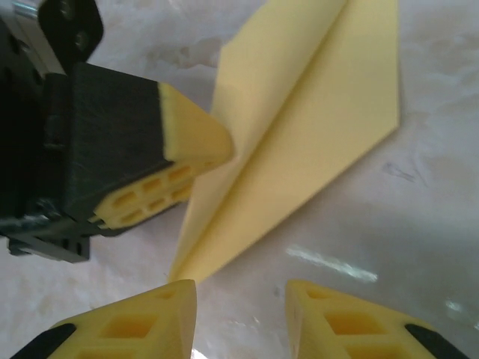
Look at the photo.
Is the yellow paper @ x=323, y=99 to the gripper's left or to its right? right
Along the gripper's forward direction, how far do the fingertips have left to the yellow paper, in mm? 95mm
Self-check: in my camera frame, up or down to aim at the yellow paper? up
